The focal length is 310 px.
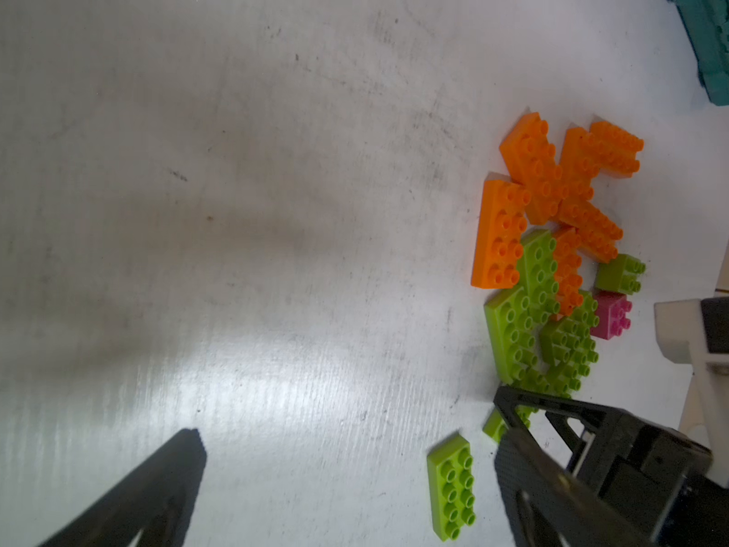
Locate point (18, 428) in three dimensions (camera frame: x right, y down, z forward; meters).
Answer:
(-0.117, 0.049, 0.097)

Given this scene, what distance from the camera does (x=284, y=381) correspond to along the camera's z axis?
145 millimetres

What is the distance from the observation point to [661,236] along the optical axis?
0.355 metres

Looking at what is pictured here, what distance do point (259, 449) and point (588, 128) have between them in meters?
0.308

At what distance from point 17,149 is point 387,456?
21.1cm

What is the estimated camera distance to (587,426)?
0.654ft

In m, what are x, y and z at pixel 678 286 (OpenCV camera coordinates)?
(0.397, 0.016, 0.408)

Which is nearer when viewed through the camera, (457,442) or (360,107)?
(360,107)

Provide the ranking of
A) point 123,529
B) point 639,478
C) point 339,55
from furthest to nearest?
1. point 639,478
2. point 339,55
3. point 123,529

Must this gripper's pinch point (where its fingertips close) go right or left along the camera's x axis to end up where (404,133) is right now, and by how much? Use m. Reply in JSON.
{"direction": "right", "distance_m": 0.025}

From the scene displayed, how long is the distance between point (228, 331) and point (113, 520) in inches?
2.88

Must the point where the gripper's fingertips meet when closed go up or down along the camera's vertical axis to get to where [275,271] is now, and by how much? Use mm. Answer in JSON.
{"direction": "up", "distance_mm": 51}

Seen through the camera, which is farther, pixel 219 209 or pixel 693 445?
pixel 693 445

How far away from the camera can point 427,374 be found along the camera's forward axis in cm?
19.6

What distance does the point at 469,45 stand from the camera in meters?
0.173

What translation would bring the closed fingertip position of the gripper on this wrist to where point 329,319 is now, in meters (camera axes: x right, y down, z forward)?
(-0.013, -0.028, 0.058)

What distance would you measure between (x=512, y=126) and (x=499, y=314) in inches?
4.54

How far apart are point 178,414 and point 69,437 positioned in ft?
0.114

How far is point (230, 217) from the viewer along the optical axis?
0.400 feet

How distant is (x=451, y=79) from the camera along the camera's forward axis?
0.557ft

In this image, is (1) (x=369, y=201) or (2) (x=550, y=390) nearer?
(1) (x=369, y=201)

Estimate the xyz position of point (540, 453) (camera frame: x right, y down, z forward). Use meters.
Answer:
(0.046, 0.045, 0.084)

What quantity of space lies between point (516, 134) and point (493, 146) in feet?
0.051

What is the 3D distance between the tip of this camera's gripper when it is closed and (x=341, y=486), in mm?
101

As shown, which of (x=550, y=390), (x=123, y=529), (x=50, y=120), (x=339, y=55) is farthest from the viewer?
(x=550, y=390)

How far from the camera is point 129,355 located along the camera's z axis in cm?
11.1

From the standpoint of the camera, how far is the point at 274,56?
0.398 feet
